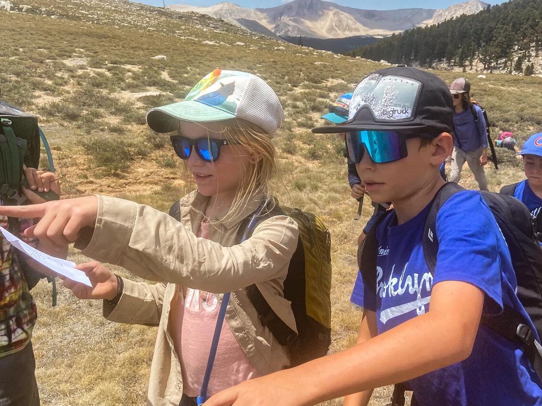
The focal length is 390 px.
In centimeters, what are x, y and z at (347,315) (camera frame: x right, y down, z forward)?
(86, 127, 429)

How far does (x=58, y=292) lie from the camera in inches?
180

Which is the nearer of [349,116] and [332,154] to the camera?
[349,116]

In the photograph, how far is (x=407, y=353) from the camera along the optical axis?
26.7 inches

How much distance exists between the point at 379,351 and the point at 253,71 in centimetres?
2679

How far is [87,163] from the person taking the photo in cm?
924

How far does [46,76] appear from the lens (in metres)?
17.4

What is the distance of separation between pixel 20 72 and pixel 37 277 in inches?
742

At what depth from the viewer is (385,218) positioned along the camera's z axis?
141cm

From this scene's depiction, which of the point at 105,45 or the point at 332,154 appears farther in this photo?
the point at 105,45

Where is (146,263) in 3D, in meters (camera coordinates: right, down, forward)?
(-0.28, 0.14, 0.90)

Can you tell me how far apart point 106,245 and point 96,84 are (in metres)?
18.9

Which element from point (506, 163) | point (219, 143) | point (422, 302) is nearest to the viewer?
point (422, 302)

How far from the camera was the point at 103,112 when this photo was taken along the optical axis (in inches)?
558

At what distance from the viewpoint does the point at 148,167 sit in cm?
984

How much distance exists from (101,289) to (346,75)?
93.8 feet

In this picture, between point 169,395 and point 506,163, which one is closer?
point 169,395

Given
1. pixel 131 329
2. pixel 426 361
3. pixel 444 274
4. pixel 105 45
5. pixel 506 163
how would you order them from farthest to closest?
1. pixel 105 45
2. pixel 506 163
3. pixel 131 329
4. pixel 444 274
5. pixel 426 361

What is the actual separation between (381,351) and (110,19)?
5751 centimetres

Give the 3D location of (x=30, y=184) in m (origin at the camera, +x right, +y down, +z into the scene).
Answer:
(-0.95, -0.07, 1.63)

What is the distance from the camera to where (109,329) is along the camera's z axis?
159 inches

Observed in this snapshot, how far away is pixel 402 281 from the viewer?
118cm

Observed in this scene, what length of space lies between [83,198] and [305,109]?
16888 mm
